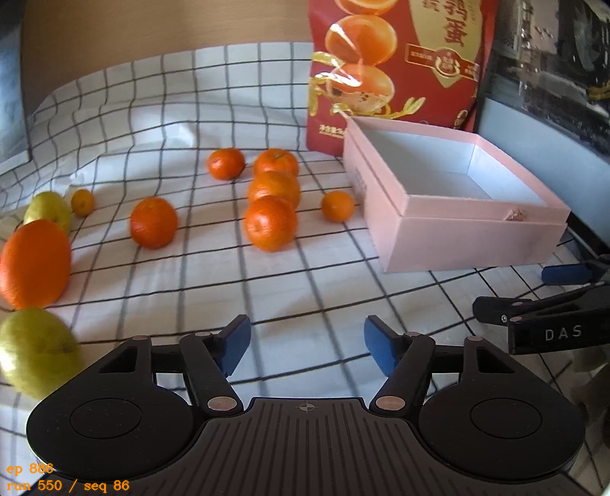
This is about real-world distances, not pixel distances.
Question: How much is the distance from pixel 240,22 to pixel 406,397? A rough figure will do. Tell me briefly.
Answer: Roughly 45 cm.

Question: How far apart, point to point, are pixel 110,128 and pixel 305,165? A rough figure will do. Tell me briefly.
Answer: About 28 cm.

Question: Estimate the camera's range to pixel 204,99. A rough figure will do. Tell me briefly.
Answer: Somewhere near 34 cm.

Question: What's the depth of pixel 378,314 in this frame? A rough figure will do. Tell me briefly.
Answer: Close to 18 cm.

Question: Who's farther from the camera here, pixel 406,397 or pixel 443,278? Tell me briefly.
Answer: Pixel 443,278, I'd say.

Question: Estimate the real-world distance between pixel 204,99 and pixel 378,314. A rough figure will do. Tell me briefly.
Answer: About 36 cm apart.

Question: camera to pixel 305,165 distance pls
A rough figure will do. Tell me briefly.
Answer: 36 cm or so.

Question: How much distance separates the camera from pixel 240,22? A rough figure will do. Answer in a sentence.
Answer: It's roughly 30 cm from the lens.

